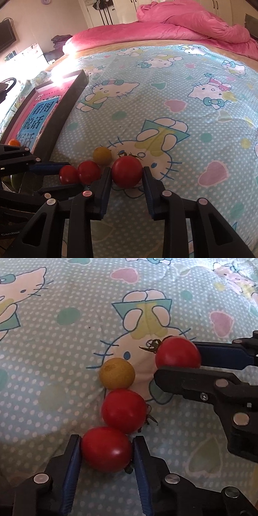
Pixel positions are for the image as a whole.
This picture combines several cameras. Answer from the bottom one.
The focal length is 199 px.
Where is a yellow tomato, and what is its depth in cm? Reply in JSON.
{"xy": [117, 373], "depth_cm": 12.9}
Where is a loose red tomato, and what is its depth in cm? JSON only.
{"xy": [124, 411], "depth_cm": 11.8}
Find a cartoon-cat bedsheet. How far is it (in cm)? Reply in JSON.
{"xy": [62, 276], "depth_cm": 18.4}
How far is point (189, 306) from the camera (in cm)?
18.3
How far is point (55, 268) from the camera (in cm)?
19.0
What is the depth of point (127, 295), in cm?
17.9
